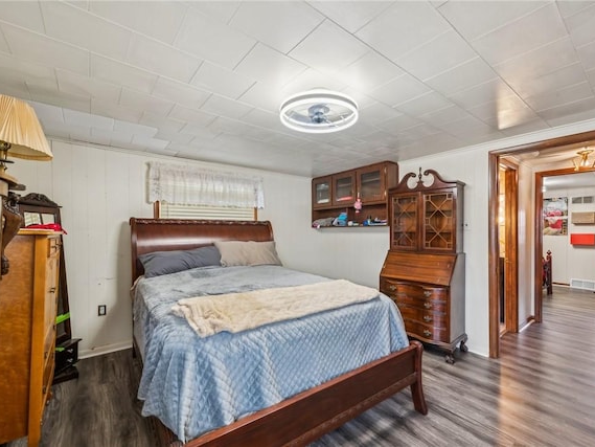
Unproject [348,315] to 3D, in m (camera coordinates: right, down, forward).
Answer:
(0.34, 0.60, 1.82)

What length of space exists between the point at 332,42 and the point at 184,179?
2.77 metres

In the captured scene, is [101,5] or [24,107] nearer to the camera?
[101,5]

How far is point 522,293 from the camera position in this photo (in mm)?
3709

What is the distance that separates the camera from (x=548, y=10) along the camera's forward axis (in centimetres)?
117

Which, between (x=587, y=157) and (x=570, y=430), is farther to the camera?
(x=587, y=157)

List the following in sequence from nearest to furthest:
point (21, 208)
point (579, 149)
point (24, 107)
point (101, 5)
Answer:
point (101, 5), point (24, 107), point (21, 208), point (579, 149)

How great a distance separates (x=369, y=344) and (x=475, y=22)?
6.13 feet

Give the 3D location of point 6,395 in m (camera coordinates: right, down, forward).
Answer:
(-1.60, 0.95, 1.61)

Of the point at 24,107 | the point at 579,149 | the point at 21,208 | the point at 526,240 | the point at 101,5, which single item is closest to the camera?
the point at 101,5

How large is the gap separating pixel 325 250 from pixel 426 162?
7.06 ft

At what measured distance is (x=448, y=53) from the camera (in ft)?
4.84

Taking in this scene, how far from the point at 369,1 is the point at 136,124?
7.21 feet

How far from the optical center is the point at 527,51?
4.74 ft

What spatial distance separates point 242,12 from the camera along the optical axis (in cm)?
122

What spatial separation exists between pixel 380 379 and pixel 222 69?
216 centimetres

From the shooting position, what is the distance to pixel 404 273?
318cm

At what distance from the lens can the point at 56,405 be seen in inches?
85.2

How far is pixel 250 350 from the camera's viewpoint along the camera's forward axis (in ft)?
4.70

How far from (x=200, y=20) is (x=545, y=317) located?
5.53 metres

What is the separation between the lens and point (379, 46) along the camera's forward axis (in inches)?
56.1

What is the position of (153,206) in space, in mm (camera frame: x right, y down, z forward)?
(-1741, -202, 3477)

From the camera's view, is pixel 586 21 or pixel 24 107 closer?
pixel 586 21
